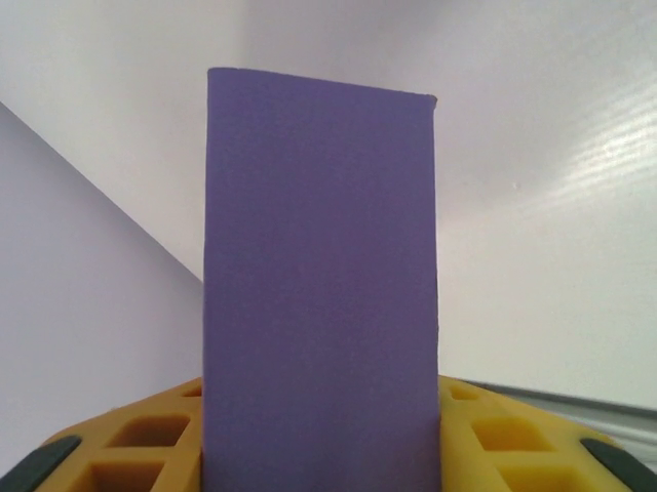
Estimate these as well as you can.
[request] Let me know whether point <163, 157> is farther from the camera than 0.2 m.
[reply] yes
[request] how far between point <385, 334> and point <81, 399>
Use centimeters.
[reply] Straight line: 72.1 cm.
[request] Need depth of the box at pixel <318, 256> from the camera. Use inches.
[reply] That's 2.6 in.
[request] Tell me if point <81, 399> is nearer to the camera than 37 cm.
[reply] no
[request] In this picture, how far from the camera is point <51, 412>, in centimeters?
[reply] Its depth is about 59.6 cm.
